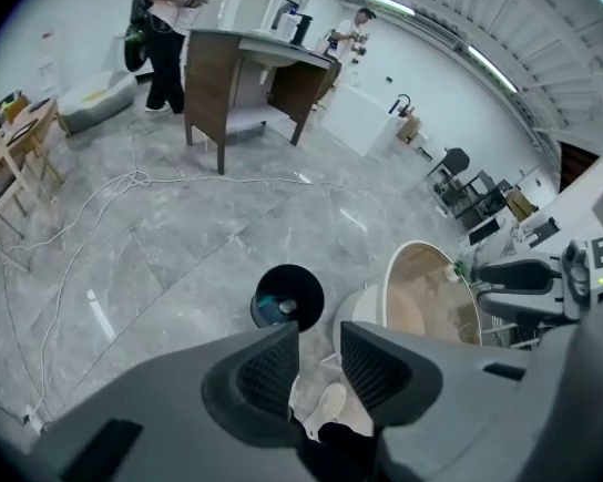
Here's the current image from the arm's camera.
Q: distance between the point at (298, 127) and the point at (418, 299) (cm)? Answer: Around 144 cm.
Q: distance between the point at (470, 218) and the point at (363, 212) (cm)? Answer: Around 274 cm.
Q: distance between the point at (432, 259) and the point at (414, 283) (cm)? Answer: Around 15 cm.
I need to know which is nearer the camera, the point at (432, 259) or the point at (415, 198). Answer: The point at (432, 259).
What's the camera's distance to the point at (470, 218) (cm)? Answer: Around 215 cm.
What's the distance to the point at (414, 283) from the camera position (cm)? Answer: Around 65 cm.
